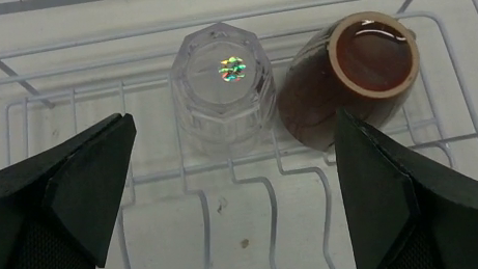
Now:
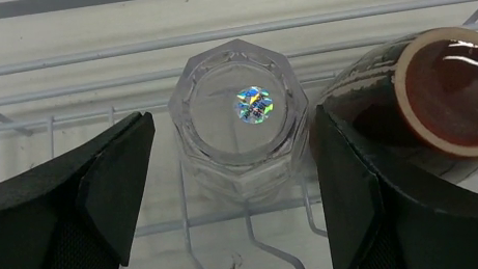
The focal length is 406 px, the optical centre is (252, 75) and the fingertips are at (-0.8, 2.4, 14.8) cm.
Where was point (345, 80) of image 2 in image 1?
[301, 53]
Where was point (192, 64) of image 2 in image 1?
[187, 41]
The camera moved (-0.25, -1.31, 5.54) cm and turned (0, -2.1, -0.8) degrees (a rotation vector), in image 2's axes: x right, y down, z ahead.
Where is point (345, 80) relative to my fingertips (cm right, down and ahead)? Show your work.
Match in image 1: (301, 53)
Lens distortion: small
With the camera's turn undone = (301, 53) rotated by (0, 2.1, 0.8) degrees = (316, 54)
Shift in x = 316 - 345 = -29 px
Pixels from centre = 316 - 252 = 64 px
Depth = (focal length * move right - pixels from centre * move ahead) / shift = (406 * (-0.25) - 64 * 5.54) / (-29) = (-101.5 - 354.56) / (-29) = -456.06 / (-29) = 15.7 cm
Right of the camera = (x - centre x) * depth / focal length = (345 - 252) * 15.7 / 406 = 3.6 cm
Down from the camera = (y - centre y) * depth / focal length = (80 - 75) * 15.7 / 406 = 0.2 cm
From the fingertips = (right, down, depth) - fingertips = (3.6, 0.2, 15.7) - (-0.8, 2.4, 14.8) = (4.4, -2.2, 0.9) cm
Between the fingers? no
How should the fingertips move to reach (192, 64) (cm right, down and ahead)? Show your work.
Match in image 1: (187, 41)
Lens distortion: small
With the camera's turn undone = (187, 41) rotated by (0, 2.1, 0.8) degrees = (203, 40)
Shift in y = 40 - 64 = -24 px
Pixels from centre = 40 - 75 = -35 px
Depth = (focal length * move down - pixels from centre * move ahead) / shift = (406 * (-1.31) - (-35) * 5.54) / (-24) = (-531.86 - (-193.9)) / (-24) = -337.96 / (-24) = 14.1 cm
Right of the camera = (x - centre x) * depth / focal length = (192 - 252) * 14.1 / 406 = -2.1 cm
Down from the camera = (y - centre y) * depth / focal length = (64 - 75) * 14.1 / 406 = -0.4 cm
From the fingertips = (right, down, depth) - fingertips = (-2.1, -0.4, 14.1) - (-0.8, 2.4, 14.8) = (-1.3, -2.8, -0.7) cm
Between the fingers? no
